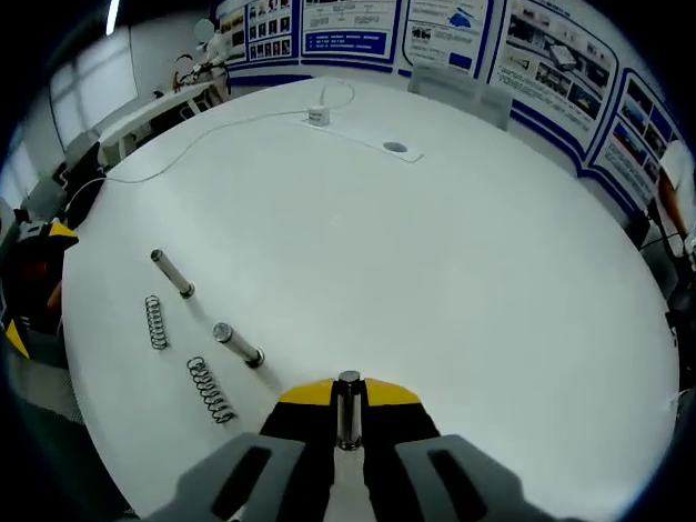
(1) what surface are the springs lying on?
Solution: a white tabletop
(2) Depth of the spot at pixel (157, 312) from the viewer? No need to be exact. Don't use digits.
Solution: Sixteen centimetres.
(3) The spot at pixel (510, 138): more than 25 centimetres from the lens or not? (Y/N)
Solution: Y.
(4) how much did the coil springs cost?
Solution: can't tell from the photo
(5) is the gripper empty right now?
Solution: no, it's holding a metal pin
